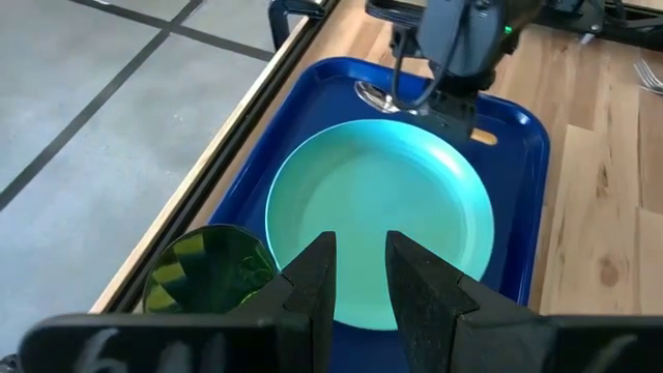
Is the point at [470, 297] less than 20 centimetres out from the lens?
yep
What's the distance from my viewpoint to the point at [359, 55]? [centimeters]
about 55.1 centimetres
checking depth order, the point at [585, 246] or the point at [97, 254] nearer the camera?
the point at [585, 246]
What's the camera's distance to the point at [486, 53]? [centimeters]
about 24.4 centimetres
